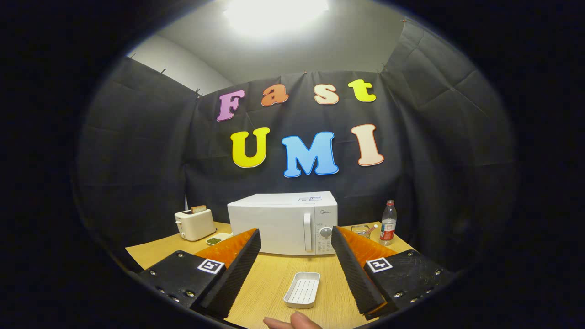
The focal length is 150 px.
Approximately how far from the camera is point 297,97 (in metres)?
1.006

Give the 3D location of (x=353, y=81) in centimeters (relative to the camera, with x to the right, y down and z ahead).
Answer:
(46.9, -85.1, 96.8)

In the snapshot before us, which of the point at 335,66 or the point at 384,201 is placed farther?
the point at 335,66

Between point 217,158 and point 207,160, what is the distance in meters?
0.099

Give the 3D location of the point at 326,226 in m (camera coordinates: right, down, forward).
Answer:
(0.095, 0.211, 0.453)

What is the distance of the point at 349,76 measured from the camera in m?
0.984

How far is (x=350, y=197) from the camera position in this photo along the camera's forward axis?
80.3 cm

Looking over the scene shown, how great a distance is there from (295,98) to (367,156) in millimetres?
702

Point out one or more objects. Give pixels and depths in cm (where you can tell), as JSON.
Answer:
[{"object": "small dish", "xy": [217, 239]}, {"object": "bottle", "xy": [389, 222], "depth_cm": 44.5}, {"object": "glass", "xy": [361, 230]}]

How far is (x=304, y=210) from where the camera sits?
467mm

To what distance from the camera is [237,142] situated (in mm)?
1010

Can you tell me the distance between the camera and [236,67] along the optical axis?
1.797 m

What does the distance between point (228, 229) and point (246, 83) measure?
1381 mm

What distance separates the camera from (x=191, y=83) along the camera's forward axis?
129.7 cm

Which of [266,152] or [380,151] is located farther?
[266,152]

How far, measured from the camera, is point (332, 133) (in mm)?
914

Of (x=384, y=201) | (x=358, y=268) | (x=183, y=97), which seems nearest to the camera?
(x=358, y=268)

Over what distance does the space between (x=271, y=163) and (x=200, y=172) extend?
59.9 centimetres
